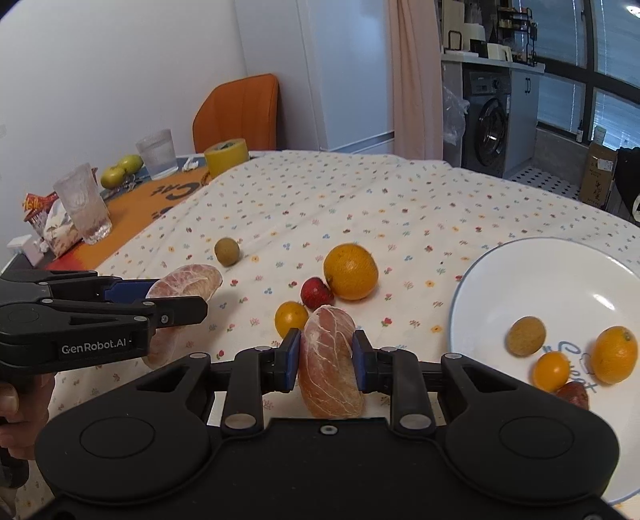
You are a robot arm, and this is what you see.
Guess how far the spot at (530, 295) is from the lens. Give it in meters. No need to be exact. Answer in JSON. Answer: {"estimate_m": 0.19}
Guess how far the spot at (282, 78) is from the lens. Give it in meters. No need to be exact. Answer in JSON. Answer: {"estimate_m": 0.93}
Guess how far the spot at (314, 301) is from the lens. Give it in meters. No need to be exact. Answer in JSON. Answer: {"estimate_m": 0.22}
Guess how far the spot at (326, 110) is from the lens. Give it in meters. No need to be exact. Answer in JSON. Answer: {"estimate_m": 0.88}
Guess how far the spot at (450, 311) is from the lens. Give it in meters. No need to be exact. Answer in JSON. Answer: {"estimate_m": 0.16}
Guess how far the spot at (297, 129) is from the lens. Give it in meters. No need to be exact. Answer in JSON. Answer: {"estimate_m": 1.01}
